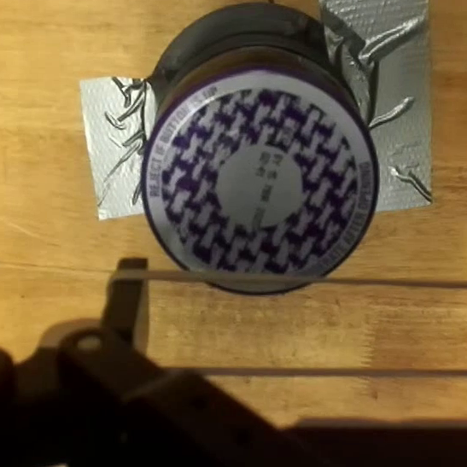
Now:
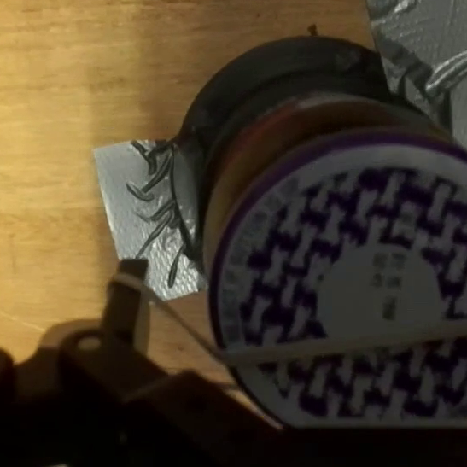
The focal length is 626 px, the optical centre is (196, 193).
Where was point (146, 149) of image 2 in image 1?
[123, 85]
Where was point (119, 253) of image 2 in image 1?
[93, 171]
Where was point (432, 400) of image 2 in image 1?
[284, 263]
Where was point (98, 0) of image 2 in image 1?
out of view
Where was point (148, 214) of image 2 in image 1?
[121, 140]
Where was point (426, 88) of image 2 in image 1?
[359, 57]
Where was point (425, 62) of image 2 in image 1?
[360, 35]
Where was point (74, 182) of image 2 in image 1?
[61, 107]
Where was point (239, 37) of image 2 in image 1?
out of view
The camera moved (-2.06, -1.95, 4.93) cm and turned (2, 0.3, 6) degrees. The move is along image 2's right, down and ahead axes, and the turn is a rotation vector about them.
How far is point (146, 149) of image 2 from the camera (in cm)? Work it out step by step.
Match in image 1: (123, 85)
Lens distortion: small
Corrected for the turn = (123, 85) rotated by (-2, -0.3, -6) degrees = (110, 116)
Shift in x = 110 − 146 = -36 px
Pixels from centre = 110 − 196 = -86 px
Depth = (focal length × move right − pixels from centre × move ahead) / shift = (626 × (-2.06) − (-86) × 4.93) / (-36) = (-1289.56 − (-423.98)) / (-36) = -865.58 / (-36) = 24.0 cm
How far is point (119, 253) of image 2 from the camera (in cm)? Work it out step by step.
Match in image 1: (93, 171)
Lens distortion: small
Corrected for the turn = (93, 171) rotated by (-2, -0.3, -6) degrees = (89, 204)
Shift in y = 204 − 253 = -49 px
Pixels from centre = 204 − 193 = 11 px
Depth = (focal length × move down − pixels from centre × move ahead) / shift = (626 × (-1.95) − 11 × 4.93) / (-49) = (-1220.7 − 54.23) / (-49) = -1274.93 / (-49) = 26.0 cm
